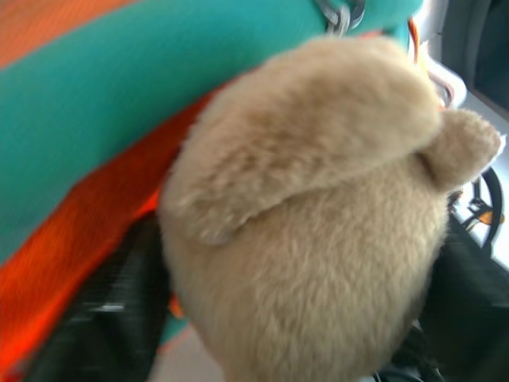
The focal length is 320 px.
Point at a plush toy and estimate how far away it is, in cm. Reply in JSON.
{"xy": [318, 224], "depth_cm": 5.9}
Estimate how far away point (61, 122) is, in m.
0.063
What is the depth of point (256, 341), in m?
0.058
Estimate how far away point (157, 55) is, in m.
0.066
